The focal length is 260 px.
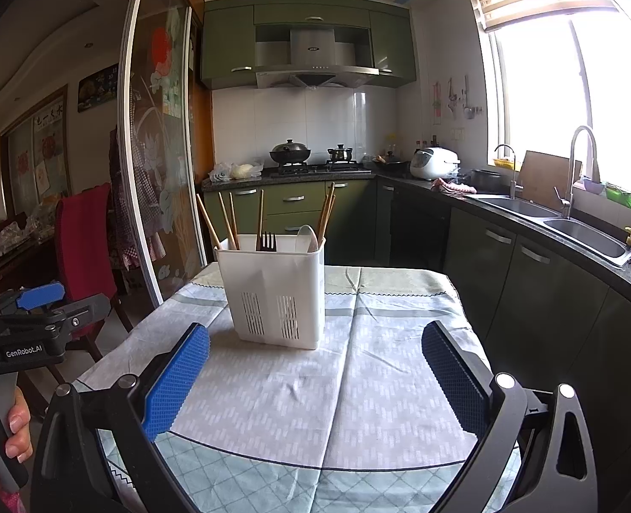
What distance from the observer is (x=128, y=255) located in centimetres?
117.7

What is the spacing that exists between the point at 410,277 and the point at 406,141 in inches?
78.32

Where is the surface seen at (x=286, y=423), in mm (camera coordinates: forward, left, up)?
(256, 32, -191)

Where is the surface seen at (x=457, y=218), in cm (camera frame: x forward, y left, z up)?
(101.8, -62.1, 16.3)

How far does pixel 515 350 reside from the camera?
70.0 centimetres

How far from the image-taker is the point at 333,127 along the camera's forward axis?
2.163m

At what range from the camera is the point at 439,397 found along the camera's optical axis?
0.267 meters

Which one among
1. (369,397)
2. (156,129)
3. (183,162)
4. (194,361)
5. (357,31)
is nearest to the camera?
(194,361)

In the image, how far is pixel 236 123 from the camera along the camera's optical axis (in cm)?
200.5

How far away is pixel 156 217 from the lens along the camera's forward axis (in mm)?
987

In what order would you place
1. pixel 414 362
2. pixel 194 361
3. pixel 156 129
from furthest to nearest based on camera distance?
pixel 156 129
pixel 414 362
pixel 194 361

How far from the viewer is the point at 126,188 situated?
72.5 centimetres

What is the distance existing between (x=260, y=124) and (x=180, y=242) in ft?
4.373

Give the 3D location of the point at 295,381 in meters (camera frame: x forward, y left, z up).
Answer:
(0.316, 0.026, -0.164)

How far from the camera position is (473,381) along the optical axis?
63mm

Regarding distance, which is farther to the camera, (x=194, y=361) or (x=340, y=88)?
(x=340, y=88)

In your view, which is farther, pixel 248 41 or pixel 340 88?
pixel 340 88

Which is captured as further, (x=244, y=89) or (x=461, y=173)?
(x=244, y=89)

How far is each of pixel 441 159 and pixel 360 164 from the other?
0.862 m

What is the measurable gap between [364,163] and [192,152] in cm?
144.3

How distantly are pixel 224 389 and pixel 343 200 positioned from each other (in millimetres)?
1717

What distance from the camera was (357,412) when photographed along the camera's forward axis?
0.868ft

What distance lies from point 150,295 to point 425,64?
2.480m
